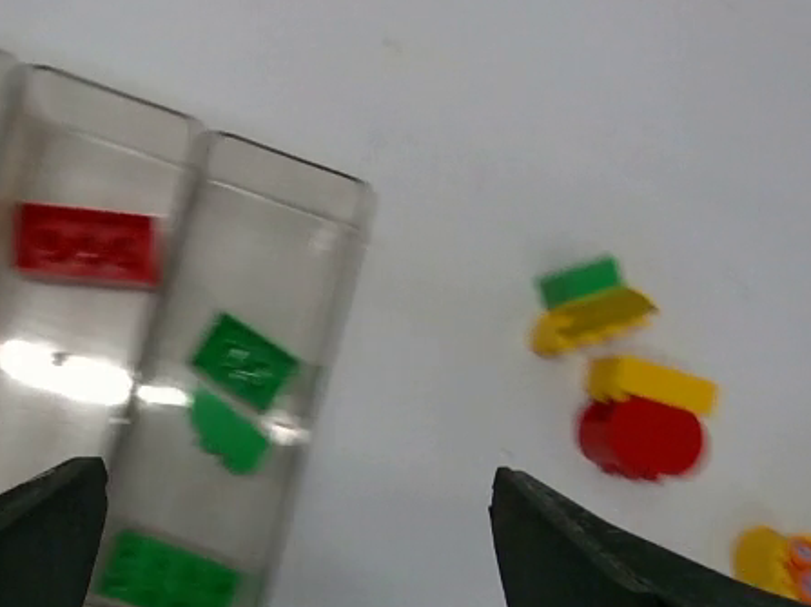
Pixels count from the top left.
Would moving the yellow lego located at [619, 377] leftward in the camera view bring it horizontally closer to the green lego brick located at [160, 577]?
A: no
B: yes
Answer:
B
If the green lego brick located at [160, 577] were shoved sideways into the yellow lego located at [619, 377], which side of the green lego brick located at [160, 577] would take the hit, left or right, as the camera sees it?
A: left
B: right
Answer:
B
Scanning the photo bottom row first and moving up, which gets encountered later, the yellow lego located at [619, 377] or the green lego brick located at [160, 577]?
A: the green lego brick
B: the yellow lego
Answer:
B
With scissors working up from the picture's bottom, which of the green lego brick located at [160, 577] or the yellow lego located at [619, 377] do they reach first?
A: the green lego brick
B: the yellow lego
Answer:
A
